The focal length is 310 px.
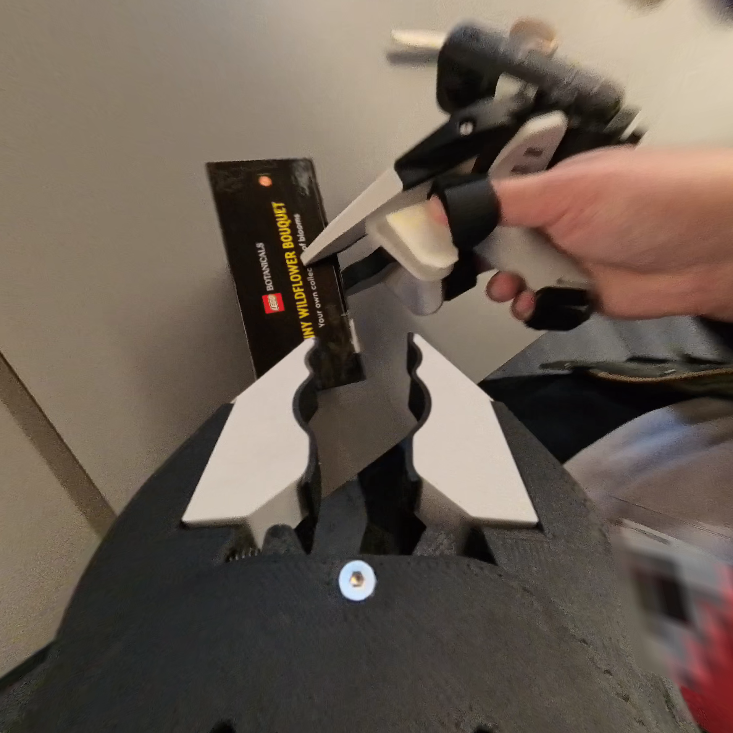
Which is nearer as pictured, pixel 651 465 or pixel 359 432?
pixel 651 465

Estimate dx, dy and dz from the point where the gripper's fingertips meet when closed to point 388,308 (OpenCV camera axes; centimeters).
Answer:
(2.2, -4.2, 14.4)

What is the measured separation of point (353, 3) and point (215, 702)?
19.51 inches

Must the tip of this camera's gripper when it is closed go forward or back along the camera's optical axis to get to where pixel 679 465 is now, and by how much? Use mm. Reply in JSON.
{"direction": "forward", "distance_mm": 24}

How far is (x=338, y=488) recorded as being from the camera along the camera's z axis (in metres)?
0.278

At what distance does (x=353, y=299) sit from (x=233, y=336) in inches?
4.40

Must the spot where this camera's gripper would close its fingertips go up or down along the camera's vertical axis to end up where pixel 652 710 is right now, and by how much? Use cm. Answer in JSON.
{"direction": "down", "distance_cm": 6.0}

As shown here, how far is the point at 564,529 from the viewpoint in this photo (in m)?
0.061

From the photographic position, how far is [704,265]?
0.434ft

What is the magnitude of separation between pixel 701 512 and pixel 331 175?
35.4 cm

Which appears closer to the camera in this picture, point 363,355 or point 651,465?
point 651,465

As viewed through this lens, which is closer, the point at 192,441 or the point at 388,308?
the point at 192,441

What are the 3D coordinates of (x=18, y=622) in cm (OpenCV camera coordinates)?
(-28.6, 21.1, 25.3)

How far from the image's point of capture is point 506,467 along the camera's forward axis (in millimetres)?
73

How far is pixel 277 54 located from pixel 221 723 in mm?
432

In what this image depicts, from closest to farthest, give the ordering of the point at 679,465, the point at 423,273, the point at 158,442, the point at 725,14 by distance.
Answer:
the point at 423,273, the point at 679,465, the point at 158,442, the point at 725,14

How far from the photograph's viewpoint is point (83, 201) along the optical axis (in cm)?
25.1

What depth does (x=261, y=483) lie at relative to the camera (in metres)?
0.070

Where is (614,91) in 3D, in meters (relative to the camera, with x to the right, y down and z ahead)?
(0.131, -0.146, 0.163)

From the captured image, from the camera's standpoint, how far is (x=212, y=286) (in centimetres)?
26.6

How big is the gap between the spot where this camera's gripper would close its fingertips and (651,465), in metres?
0.190

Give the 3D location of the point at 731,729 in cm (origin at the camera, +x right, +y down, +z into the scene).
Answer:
(13.9, 13.9, 11.7)

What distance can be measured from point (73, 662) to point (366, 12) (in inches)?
19.33

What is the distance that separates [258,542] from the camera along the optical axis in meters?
0.066

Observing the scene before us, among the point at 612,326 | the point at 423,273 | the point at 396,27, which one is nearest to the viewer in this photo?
the point at 423,273

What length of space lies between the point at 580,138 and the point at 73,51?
0.399m

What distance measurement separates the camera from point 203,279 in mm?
265
